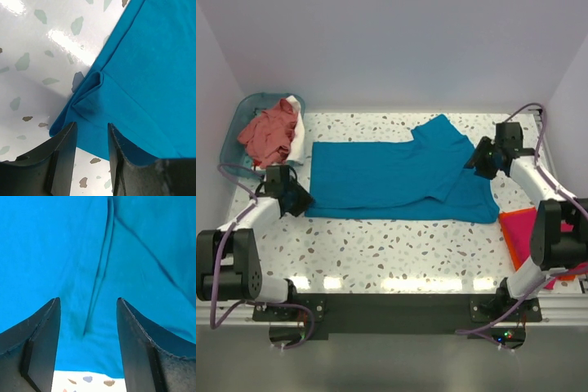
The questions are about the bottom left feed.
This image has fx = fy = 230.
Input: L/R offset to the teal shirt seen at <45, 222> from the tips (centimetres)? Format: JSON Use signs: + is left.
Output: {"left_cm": 5.0}
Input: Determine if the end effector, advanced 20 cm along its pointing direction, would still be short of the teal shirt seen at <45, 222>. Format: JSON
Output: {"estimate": false}
